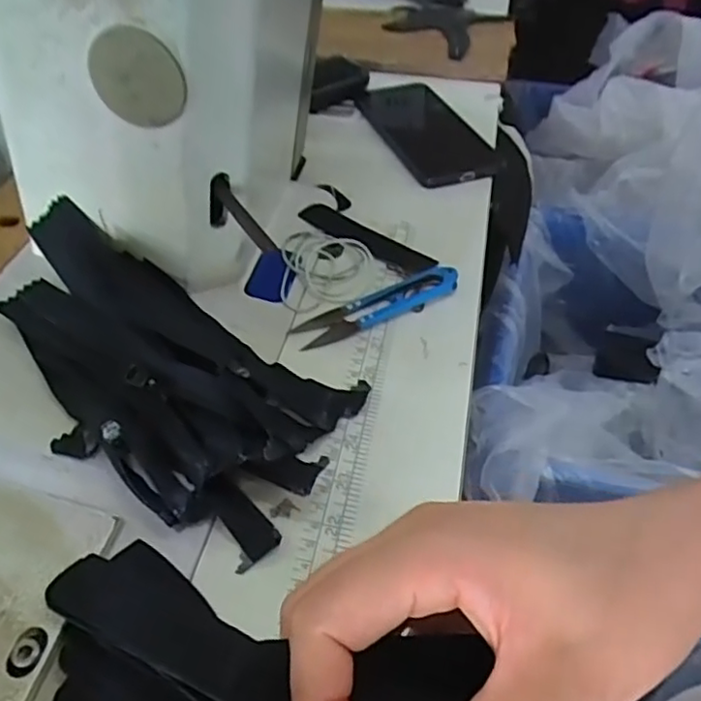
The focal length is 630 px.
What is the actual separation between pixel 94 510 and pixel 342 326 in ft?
0.58

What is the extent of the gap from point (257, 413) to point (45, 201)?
182mm

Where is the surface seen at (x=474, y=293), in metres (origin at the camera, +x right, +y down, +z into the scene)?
(0.083, -0.038, 0.421)

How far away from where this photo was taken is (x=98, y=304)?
35.6 cm

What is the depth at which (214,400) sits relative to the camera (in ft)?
1.06

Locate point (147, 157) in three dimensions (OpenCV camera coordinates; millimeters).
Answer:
(-106, -101, 330)

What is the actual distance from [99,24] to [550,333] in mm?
750

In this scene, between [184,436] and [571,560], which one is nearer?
[571,560]

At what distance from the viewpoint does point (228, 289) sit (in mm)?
405

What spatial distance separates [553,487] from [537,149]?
0.64 metres

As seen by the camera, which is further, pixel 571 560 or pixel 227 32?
pixel 227 32

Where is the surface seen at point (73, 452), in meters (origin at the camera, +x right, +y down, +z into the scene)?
(-0.136, 0.050, 0.311)

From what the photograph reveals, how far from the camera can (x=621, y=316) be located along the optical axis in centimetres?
86.6

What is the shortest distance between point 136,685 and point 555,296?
0.76 meters

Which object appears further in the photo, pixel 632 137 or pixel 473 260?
pixel 632 137

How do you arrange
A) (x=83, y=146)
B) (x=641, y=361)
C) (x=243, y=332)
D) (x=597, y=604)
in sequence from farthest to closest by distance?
(x=641, y=361) → (x=243, y=332) → (x=83, y=146) → (x=597, y=604)

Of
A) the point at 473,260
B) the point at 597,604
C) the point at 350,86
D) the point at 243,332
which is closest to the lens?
the point at 597,604

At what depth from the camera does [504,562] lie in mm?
166

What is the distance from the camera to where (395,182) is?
51.9 cm

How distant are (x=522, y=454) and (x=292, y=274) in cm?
23.9

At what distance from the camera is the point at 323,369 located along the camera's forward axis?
0.37 meters

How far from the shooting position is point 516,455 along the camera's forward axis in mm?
508

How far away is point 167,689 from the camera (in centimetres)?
23.2
